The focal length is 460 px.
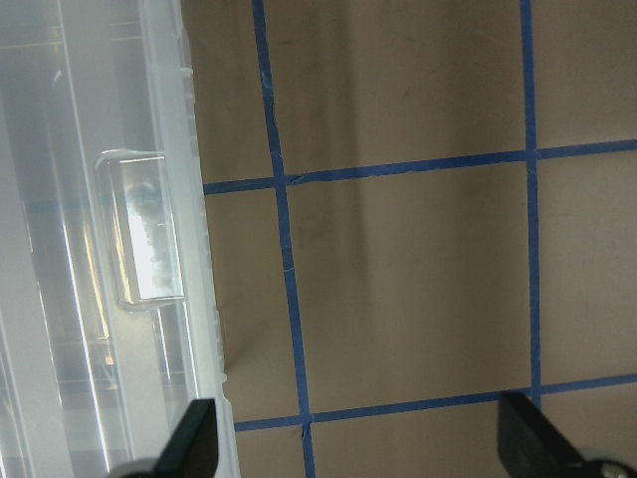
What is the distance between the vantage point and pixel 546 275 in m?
0.46

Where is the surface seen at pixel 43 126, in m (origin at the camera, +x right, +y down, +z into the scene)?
(-0.240, -0.097, 0.399)

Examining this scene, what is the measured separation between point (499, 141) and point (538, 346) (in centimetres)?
20.9

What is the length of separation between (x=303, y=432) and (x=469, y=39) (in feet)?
1.34

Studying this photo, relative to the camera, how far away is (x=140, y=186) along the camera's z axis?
0.41m

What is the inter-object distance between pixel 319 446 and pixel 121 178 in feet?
1.06

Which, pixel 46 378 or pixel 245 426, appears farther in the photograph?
pixel 245 426

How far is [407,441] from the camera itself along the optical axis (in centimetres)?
47.6

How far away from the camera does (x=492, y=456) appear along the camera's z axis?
484mm

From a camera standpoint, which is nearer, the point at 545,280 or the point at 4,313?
the point at 4,313

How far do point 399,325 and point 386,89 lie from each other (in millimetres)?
224

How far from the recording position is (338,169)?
427mm

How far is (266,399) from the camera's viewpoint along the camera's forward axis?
18.10 inches

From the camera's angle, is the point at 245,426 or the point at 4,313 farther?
the point at 245,426

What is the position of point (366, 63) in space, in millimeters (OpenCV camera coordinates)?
(41, -157, 413)

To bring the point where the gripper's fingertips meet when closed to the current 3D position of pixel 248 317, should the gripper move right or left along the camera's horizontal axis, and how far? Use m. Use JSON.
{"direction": "left", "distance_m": 0.081}

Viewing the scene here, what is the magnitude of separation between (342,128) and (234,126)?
9.8 centimetres

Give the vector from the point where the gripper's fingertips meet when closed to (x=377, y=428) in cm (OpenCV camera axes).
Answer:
(4.6, 13.6, 31.2)

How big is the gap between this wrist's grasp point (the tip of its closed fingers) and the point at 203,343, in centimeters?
17.7

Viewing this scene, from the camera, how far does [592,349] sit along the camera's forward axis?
0.47m

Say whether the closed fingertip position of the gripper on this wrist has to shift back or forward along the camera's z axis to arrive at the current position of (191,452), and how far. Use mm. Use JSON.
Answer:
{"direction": "back", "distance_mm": 43}

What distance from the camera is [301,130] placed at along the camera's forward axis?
0.42 metres

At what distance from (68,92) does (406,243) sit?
330mm

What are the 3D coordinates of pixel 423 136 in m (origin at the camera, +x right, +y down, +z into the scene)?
(0.095, -0.094, 0.427)

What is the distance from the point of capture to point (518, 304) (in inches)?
18.03
